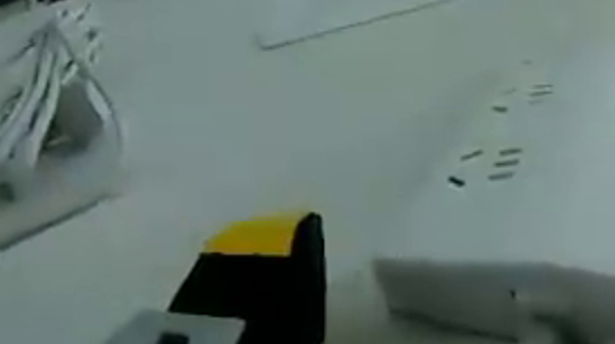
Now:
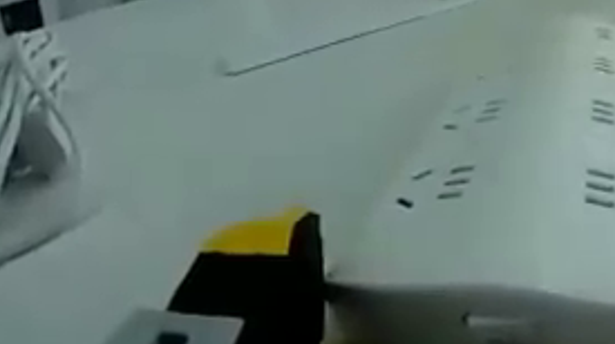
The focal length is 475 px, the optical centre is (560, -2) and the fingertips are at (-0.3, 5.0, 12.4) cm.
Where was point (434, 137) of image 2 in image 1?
[483, 118]
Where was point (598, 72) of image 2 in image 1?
out of view
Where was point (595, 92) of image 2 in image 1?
out of view
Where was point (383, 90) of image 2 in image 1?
[425, 69]
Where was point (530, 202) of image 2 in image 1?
[578, 186]
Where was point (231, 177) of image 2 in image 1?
[271, 154]
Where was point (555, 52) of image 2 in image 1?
[599, 38]
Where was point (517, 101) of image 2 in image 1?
[563, 86]
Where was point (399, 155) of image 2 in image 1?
[448, 135]
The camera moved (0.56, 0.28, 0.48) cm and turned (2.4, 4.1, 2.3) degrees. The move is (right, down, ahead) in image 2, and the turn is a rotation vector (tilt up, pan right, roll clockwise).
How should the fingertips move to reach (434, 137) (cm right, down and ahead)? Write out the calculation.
Same point in image 1: (483, 118)
Lens distortion: too large to triangulate
Depth ≈ 15.4 cm
Right of the camera ≈ -4.3 cm
Down from the camera ≈ 4.8 cm
Offset = (right, down, depth) - fingertips = (-4.3, 4.8, 15.4) - (-0.3, 5.0, 12.4) = (-4.0, -0.2, 3.0) cm
Between the fingers? no
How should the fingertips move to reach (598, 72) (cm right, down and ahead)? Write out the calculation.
Same point in image 1: out of view, so can't triangulate
Depth ≈ 19.2 cm
Right of the camera = (x - centre x) × depth / focal length = (598 - 560) × 19.2 / 475 = 1.5 cm
Down from the camera = (y - centre y) × depth / focal length = (72 - (-2)) × 19.2 / 475 = 3.0 cm
Offset = (right, down, depth) - fingertips = (1.5, 3.0, 19.2) - (-0.3, 5.0, 12.4) = (1.8, -2.0, 6.8) cm
Between the fingers? no
